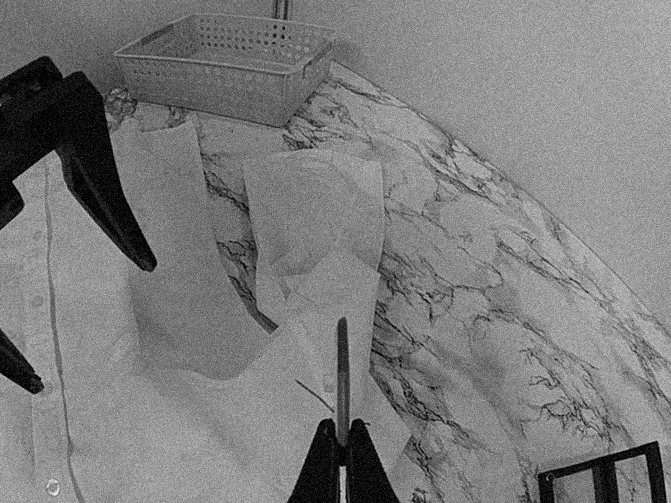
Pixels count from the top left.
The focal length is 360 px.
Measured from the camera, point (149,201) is 33.3 cm away.
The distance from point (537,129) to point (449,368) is 30.9 cm.
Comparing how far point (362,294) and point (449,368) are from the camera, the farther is point (449,368).
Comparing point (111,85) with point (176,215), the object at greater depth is point (111,85).
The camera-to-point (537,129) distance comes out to 37.6 cm.
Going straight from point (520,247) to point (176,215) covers 36.2 cm.
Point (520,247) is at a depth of 35.9 cm.
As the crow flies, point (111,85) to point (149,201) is 36.2 cm.
